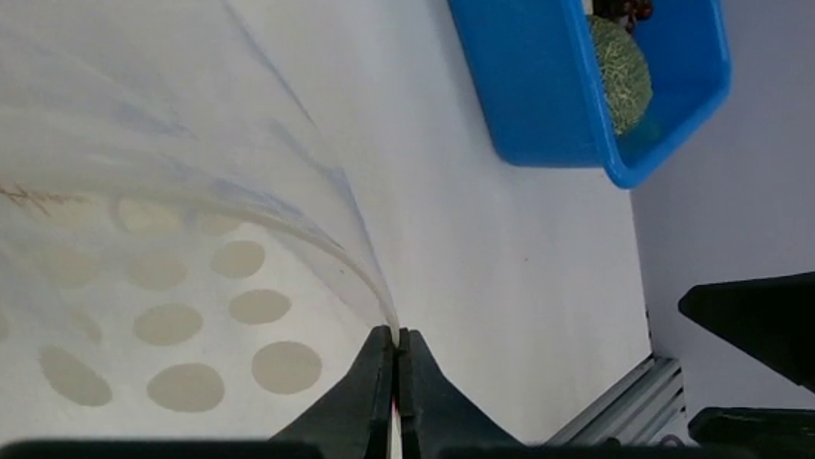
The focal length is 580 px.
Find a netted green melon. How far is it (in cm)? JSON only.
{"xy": [627, 76], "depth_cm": 45.0}
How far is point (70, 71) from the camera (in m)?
0.285
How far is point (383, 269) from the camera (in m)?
0.435
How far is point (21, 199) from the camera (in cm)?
27.0
